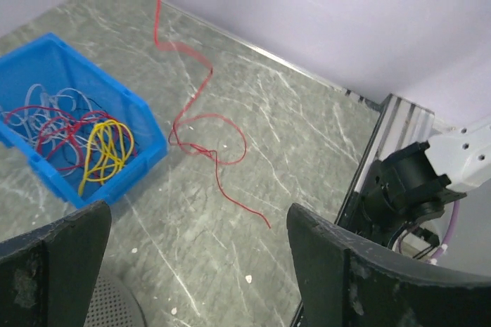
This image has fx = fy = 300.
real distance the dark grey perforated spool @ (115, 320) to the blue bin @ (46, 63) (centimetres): 38
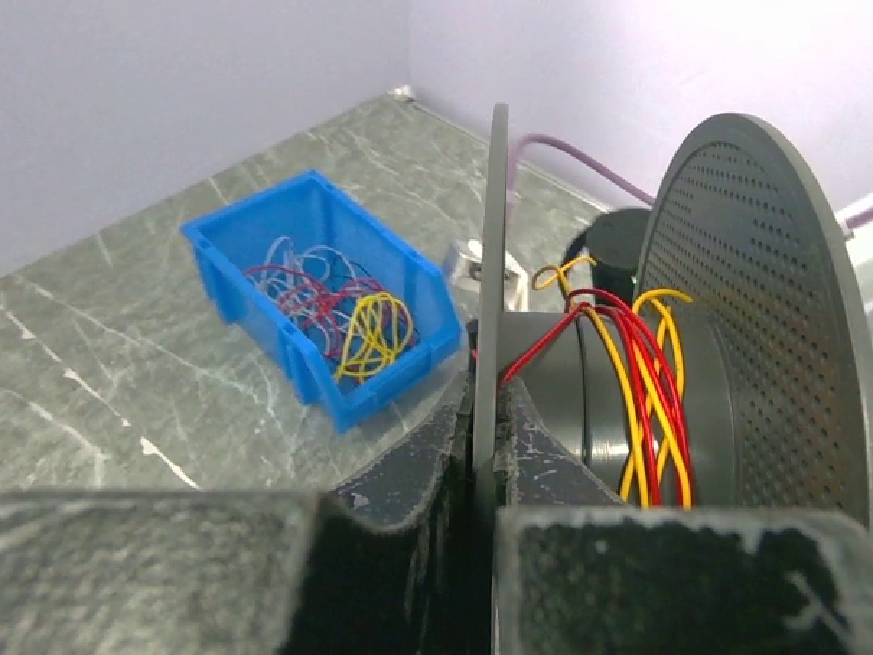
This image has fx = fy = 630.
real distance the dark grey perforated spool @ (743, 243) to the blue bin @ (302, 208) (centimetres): 60
